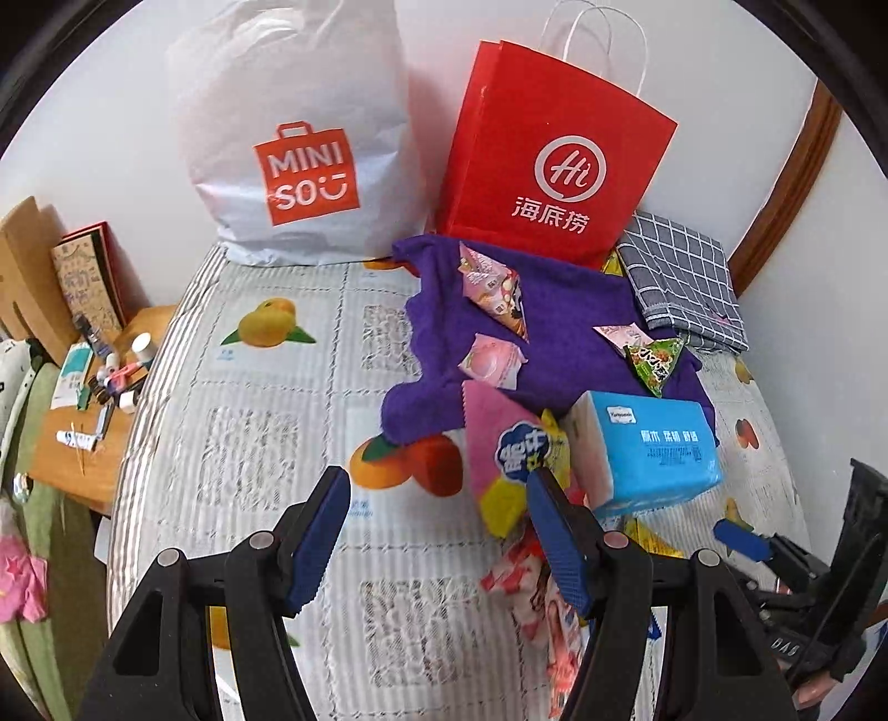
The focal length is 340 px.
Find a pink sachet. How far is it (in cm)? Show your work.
Location: (494, 361)
Edge pixels: (469, 352), (518, 371)
Apparent size = √((518 − 469)² + (371 − 352)²) = 53 px
Physical size ≈ 4.4 cm
Distance from the camera = focal length × physical size / apparent size = 340 × 4.4 / 53 = 28.2 cm
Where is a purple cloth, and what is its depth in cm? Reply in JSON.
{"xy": [565, 299], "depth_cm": 39.3}
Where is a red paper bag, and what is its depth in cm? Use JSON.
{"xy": [556, 153], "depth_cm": 27.8}
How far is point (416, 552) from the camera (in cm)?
20.6
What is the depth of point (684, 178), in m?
0.386
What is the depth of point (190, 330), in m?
0.261
